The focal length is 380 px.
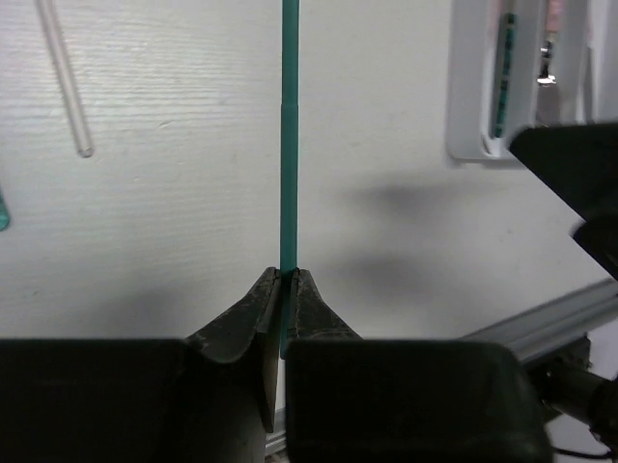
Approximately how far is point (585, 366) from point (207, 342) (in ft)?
2.157

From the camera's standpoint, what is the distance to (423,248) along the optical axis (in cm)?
36.2

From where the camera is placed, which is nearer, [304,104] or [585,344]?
[304,104]

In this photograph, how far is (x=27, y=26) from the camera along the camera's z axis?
0.195 metres

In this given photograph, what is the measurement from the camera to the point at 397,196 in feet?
1.100

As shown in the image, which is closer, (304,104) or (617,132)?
(617,132)

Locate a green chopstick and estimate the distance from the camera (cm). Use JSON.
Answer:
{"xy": [289, 145], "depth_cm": 13.5}

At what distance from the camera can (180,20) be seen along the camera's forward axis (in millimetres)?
229

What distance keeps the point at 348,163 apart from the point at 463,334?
0.799ft

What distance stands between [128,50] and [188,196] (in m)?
0.091

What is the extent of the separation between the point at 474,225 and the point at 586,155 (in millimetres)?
213

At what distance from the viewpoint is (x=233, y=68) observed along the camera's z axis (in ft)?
0.817

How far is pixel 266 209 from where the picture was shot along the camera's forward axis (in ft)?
0.905

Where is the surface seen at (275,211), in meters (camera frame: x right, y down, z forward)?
(-0.019, -0.017, 0.280)

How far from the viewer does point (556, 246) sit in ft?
1.573

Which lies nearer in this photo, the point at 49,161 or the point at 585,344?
the point at 49,161

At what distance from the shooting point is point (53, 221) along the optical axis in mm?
213

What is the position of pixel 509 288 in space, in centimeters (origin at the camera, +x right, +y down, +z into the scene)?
(24.4, 6.3, 44.2)
